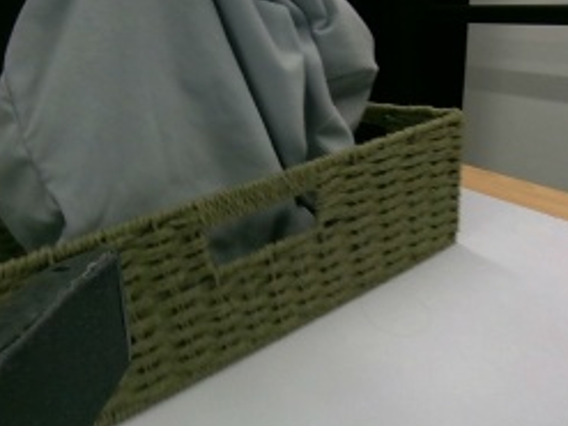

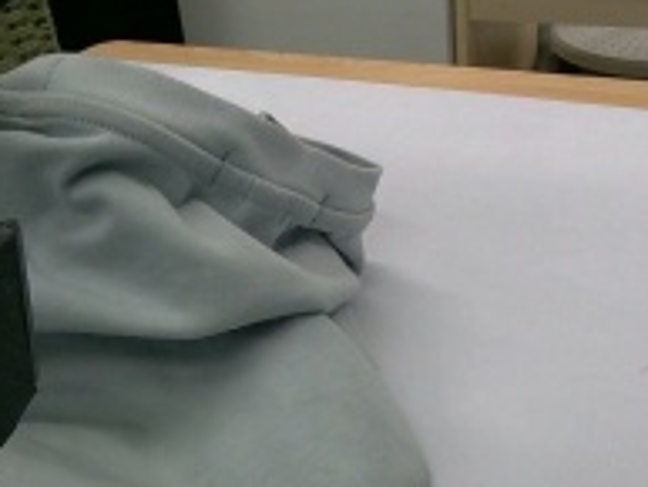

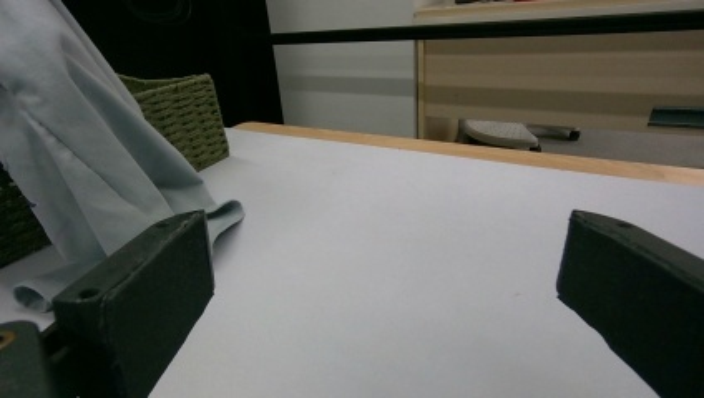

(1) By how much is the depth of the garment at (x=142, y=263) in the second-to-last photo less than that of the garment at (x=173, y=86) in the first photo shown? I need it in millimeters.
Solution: 68 millimetres.
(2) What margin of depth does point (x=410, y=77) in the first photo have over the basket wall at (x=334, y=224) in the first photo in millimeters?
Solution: 1161 millimetres.
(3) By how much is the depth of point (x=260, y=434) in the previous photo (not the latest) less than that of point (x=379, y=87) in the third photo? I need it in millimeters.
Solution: 1400 millimetres.
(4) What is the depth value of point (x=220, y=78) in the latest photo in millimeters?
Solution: 1617 millimetres.
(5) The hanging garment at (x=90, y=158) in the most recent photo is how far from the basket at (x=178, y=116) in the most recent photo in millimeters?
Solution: 210 millimetres.
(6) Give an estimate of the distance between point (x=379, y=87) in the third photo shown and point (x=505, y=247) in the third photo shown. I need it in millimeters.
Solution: 1445 millimetres.
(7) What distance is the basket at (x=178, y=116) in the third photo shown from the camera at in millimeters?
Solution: 463 millimetres.
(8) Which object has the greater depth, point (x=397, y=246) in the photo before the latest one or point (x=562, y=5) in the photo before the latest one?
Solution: Point (x=562, y=5) in the photo before the latest one.
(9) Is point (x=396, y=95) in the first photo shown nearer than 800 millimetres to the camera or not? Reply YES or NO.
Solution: NO.
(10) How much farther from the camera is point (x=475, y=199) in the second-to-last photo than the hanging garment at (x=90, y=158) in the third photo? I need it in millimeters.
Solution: 98 millimetres.
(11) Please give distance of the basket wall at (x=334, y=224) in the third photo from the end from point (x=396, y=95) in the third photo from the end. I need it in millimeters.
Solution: 1296 millimetres.
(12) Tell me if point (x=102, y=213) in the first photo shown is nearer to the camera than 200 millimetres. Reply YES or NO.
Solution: NO.
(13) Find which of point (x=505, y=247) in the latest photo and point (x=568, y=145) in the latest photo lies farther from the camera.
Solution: Point (x=568, y=145) in the latest photo.
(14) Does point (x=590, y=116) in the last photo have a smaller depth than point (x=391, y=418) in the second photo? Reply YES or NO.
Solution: NO.
